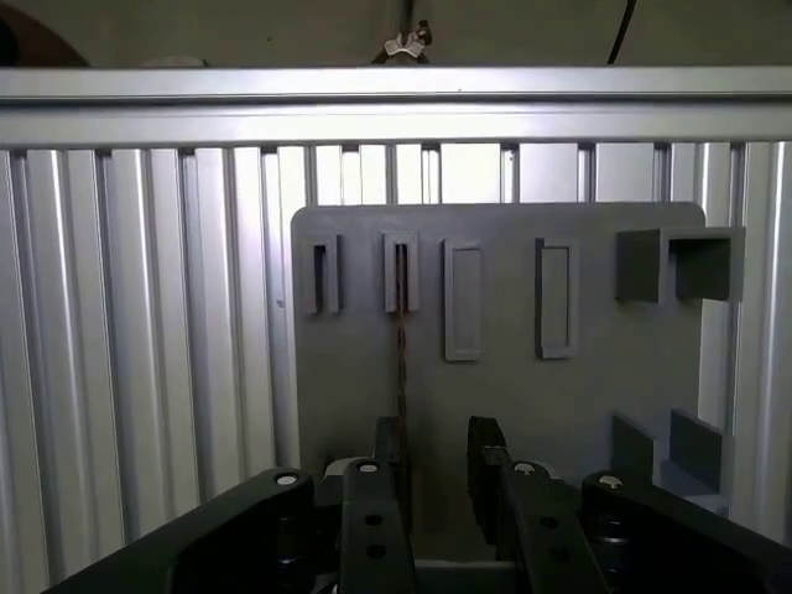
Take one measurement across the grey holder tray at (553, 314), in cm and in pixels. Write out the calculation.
Real size ≈ 20.5 cm
Opposite edges: (297, 384), (696, 378)
Size in the image = √((696 − 297)² + (384 − 378)²) = 399 px
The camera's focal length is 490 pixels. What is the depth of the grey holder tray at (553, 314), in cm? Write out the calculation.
Depth = focal length × real size ÷ size in the image = 490 × 20.5 ÷ 399 = 25.2 cm
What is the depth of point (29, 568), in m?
0.25
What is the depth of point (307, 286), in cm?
22.0
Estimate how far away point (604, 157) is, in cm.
24.5
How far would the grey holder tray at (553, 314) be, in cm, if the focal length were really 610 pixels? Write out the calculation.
Depth = focal length × real size ÷ size in the image = 610 × 20.5 ÷ 399 = 31.3 cm
